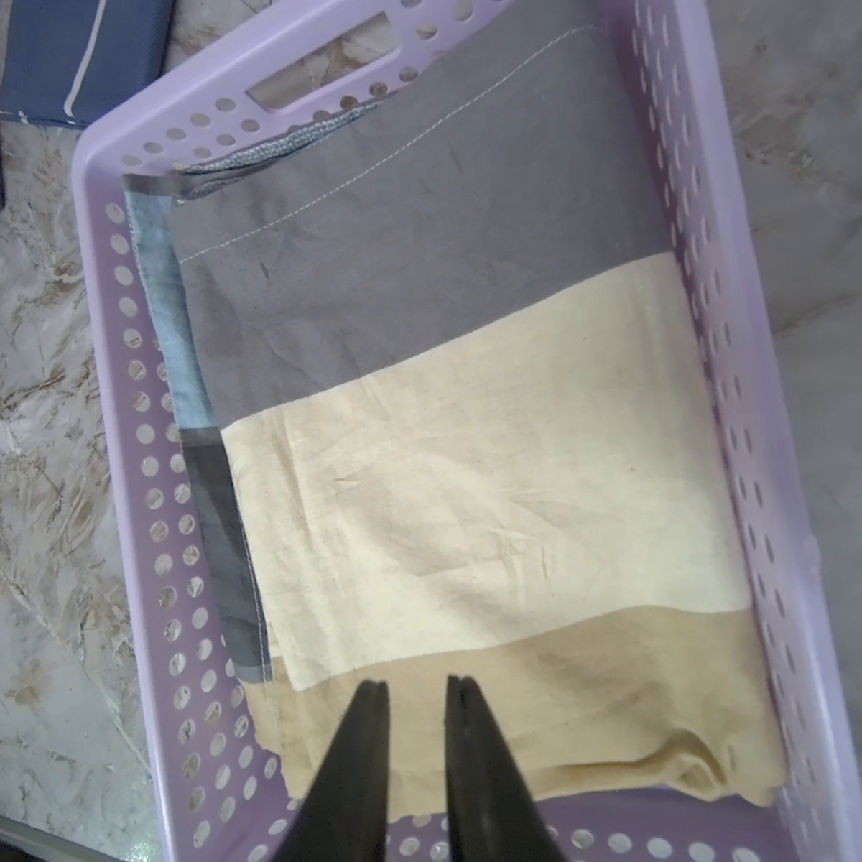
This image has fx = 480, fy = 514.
Measured from the fingertips in the gripper frame, the basket at pixel column 192, row 118 lies 10.2 centimeters left, 10.7 centimeters up and 18.3 centimeters forward.
